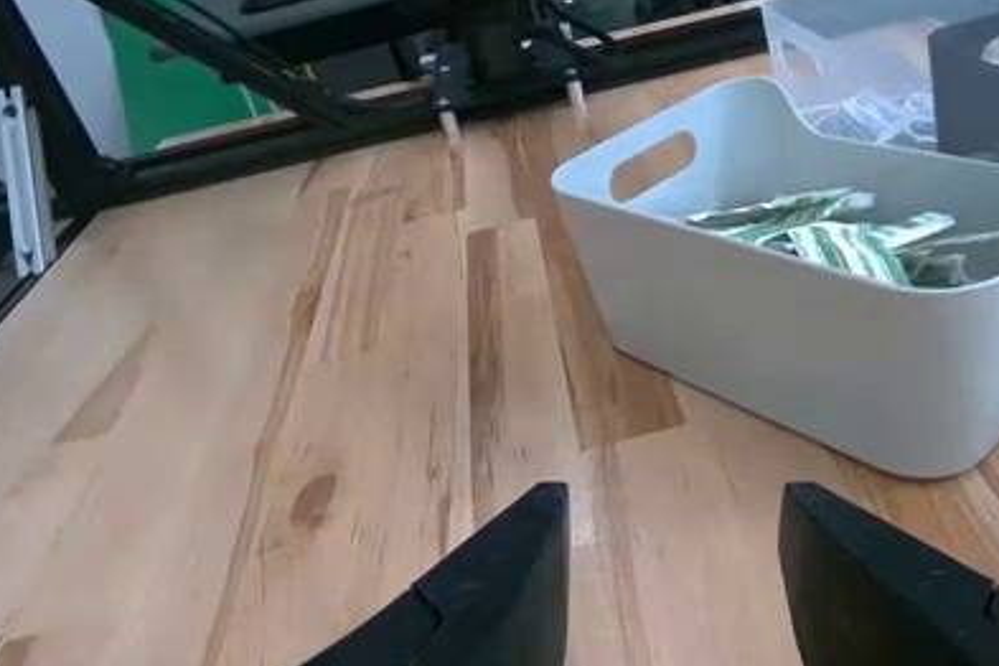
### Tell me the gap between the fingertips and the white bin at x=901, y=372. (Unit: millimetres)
170 mm

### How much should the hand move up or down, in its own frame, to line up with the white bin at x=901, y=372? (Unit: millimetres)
down 34 mm

